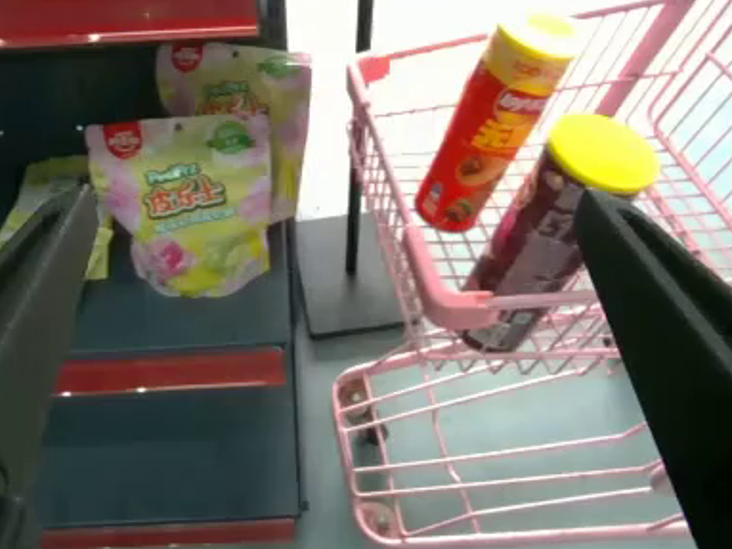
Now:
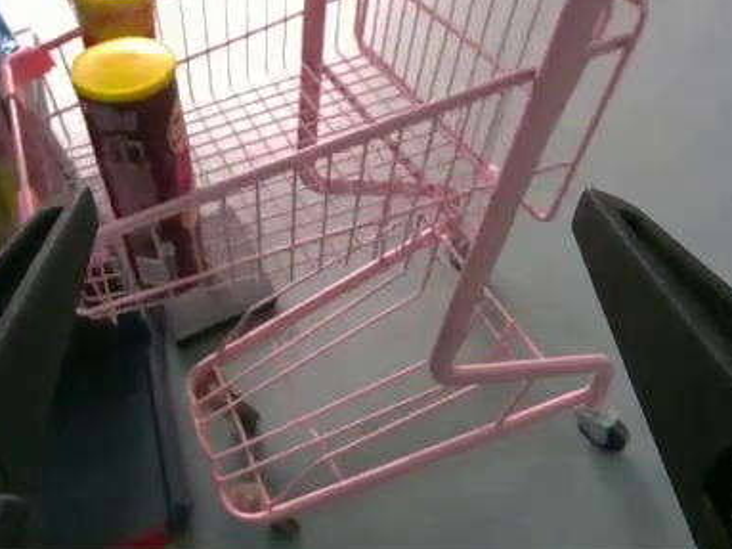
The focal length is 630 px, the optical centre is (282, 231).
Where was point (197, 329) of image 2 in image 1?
[337, 329]
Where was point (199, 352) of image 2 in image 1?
[338, 354]
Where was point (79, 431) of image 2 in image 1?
[220, 401]
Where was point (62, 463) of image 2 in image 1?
[199, 428]
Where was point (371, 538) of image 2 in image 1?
out of view
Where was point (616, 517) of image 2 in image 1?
out of view
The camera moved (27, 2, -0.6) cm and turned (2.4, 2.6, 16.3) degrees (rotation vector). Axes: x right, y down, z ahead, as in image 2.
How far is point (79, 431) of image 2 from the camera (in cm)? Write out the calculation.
Match in image 1: (220, 401)
Lens distortion: small
Without the rotation = (220, 401) rotated by (-2.4, -2.6, -16.3) degrees = (245, 445)
Parallax in x = 245 - 79 = 166 px
Pixels from centre = 245 - 282 = -37 px
Depth = (focal length * move right - pixels from centre * move ahead) / parallax = (630 * 27 - (-37) * (-0.6)) / 166 = (17010 - 22.2) / 166 = 16987.8 / 166 = 102.3 cm
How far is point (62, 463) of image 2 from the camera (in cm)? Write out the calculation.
Match in image 1: (199, 428)
Lens distortion: small
Without the rotation = (199, 428) rotated by (-2.4, -2.6, -16.3) degrees = (232, 478)
Parallax in x = 232 - 62 = 170 px
Pixels from centre = 232 - 282 = -50 px
Depth = (focal length * move right - pixels from centre * move ahead) / parallax = (630 * 27 - (-50) * (-0.6)) / 170 = (17010 - 30) / 170 = 16980 / 170 = 99.9 cm
